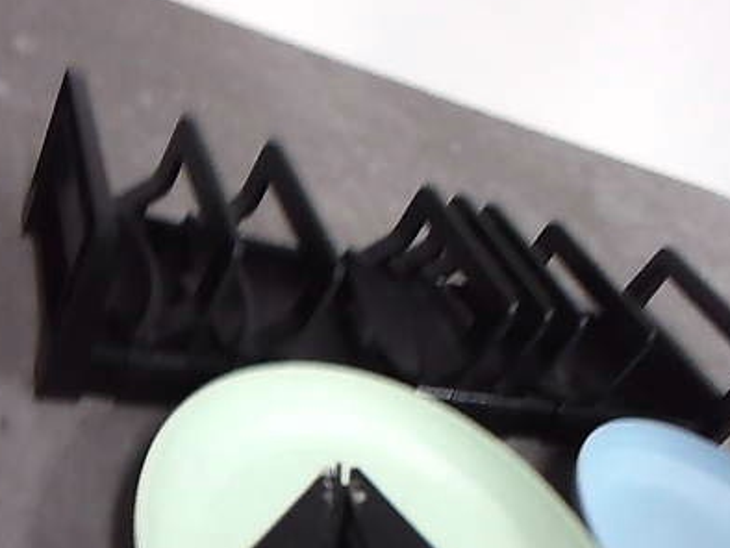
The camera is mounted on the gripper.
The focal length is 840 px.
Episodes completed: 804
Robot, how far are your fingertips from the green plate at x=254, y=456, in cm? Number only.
21.9
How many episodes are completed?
804 episodes
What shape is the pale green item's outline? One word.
Oval
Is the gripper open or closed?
Closed, or nearly so
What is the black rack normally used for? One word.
Storage
